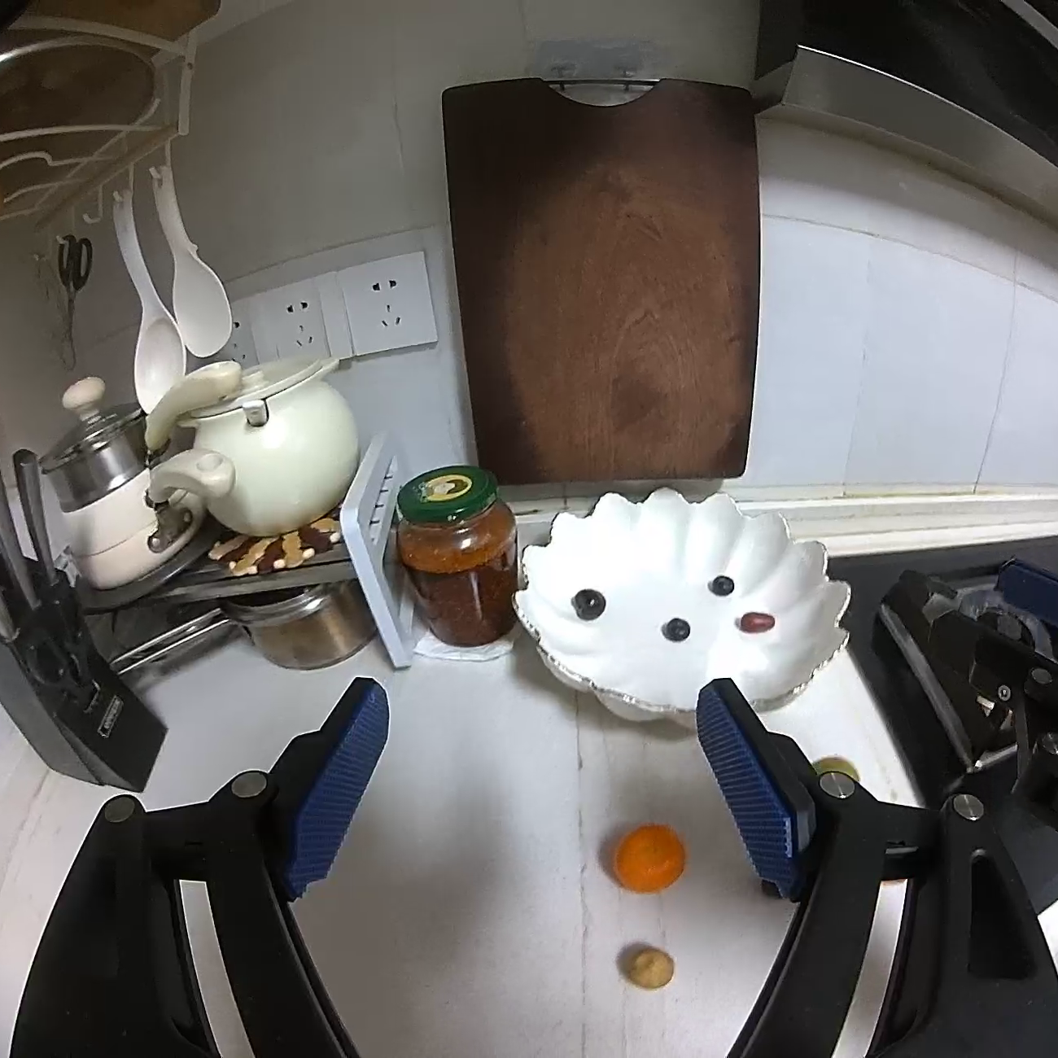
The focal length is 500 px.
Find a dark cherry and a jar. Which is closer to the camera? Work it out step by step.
Dark cherry: at (590, 604), depth ~ 44.4 cm
Jar: at (455, 531), depth ~ 38.0 cm
Depths: 38.0 < 44.4
Closer to the camera: jar
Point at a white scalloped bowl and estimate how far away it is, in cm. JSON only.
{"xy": [653, 556], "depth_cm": 50.7}
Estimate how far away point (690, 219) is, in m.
0.34
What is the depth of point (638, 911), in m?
0.25
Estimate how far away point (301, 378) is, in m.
0.34
